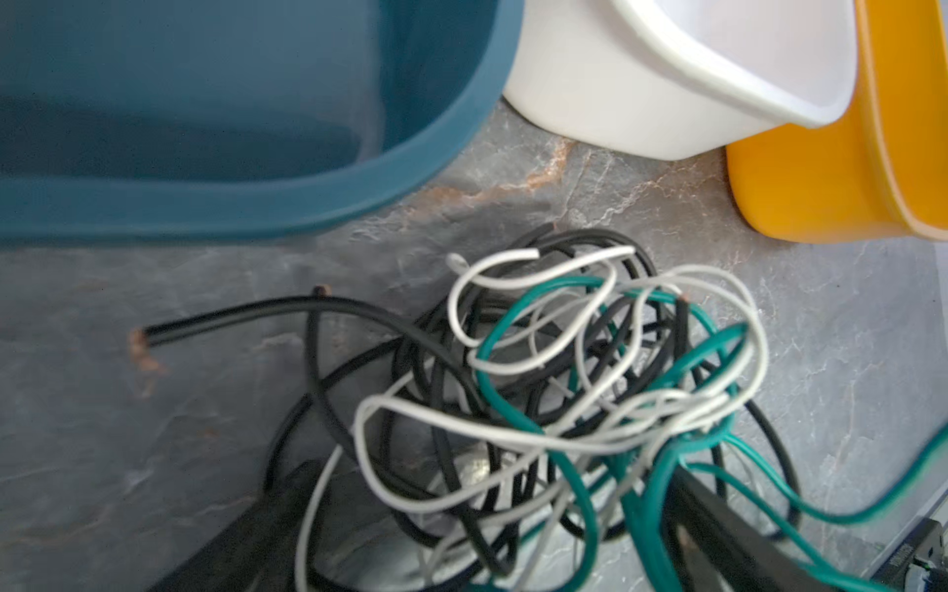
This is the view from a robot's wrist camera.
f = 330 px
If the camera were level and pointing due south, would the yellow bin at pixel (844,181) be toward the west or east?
west
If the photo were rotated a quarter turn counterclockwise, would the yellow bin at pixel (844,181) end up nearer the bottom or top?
top
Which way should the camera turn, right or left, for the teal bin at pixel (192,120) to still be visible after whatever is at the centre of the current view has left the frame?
left
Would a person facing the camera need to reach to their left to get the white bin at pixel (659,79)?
yes
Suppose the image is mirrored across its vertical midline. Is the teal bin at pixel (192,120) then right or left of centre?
right
